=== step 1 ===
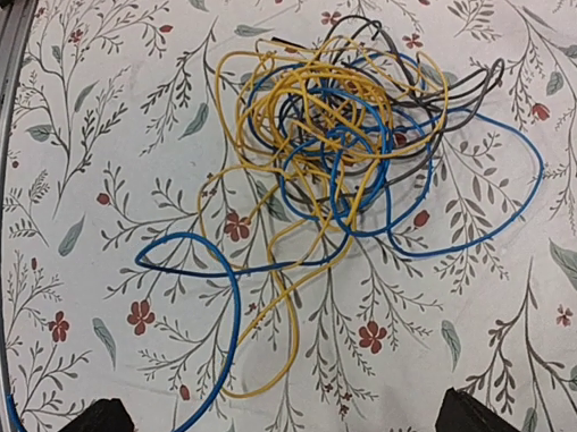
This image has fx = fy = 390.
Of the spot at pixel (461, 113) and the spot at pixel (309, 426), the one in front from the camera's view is the spot at pixel (309, 426).
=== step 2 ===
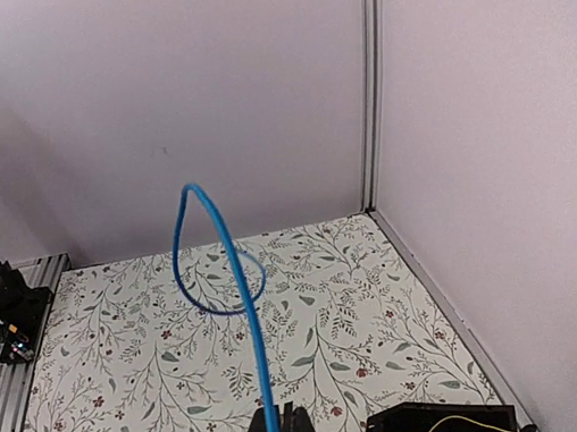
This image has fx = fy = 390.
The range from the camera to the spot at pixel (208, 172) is 797 mm.
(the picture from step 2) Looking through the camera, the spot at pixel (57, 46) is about 583 mm away.
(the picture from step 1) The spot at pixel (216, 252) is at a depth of 197 mm.
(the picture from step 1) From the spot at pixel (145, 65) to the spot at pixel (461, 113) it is 207 mm.
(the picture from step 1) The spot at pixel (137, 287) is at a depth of 202 mm.
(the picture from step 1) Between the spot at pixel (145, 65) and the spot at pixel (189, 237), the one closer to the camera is the spot at pixel (189, 237).
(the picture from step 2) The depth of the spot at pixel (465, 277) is 589 mm.
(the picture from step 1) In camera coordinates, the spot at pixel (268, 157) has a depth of 208 mm.
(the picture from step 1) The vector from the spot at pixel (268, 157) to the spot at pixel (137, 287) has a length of 103 mm.
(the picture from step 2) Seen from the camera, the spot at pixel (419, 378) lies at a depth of 505 mm.
